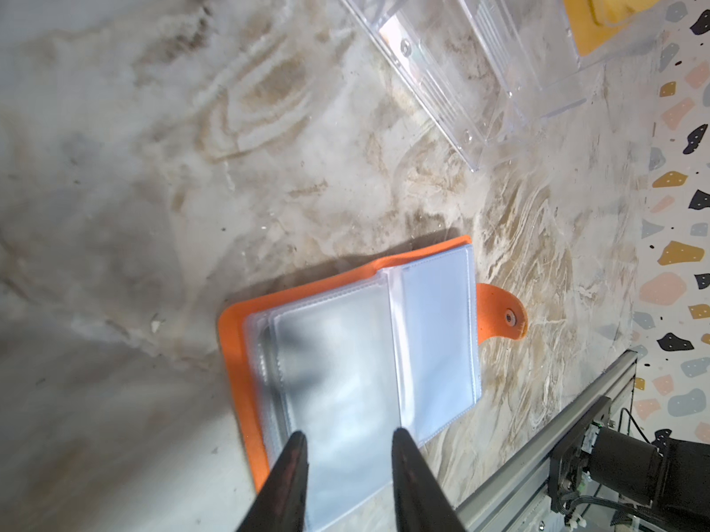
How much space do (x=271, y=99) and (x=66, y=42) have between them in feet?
0.178

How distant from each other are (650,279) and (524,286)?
511 mm

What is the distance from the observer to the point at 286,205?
116 millimetres

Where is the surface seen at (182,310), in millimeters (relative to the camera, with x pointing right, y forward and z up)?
(-56, 96, -14)

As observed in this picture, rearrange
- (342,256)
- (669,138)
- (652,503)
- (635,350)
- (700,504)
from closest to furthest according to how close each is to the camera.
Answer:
(342,256) < (700,504) < (652,503) < (669,138) < (635,350)

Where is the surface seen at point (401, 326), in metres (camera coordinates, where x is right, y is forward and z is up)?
(0.022, 0.144, -0.028)

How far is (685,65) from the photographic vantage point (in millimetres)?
529

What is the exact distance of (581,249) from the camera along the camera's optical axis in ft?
1.103

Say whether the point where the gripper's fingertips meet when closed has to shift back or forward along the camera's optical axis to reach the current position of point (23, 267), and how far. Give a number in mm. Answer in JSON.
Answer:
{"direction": "back", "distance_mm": 18}

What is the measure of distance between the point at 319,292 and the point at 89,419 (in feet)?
0.255

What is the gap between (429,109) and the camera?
0.534 ft

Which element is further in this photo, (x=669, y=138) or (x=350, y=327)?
(x=669, y=138)

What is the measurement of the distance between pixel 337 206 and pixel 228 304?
58 millimetres

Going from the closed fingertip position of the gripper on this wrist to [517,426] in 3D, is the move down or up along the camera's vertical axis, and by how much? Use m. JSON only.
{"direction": "down", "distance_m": 0.079}

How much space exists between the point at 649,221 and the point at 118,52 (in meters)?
0.770

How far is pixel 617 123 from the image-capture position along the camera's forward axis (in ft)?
1.240

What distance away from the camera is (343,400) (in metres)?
0.123

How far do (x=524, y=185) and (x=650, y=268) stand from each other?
0.531m

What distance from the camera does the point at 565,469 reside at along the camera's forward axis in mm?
326

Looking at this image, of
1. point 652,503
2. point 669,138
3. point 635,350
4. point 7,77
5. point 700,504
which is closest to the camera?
point 7,77

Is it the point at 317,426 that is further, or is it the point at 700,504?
the point at 700,504

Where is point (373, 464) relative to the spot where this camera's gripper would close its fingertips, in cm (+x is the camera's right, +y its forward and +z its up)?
(1.1, 4.3, -3.1)

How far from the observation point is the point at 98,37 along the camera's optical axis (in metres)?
0.081

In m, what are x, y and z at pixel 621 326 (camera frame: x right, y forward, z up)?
(0.423, 0.482, -0.090)

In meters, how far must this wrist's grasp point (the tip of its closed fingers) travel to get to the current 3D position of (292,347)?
0.038

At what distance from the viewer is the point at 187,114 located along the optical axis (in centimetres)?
9.4

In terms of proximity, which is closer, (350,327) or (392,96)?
(350,327)
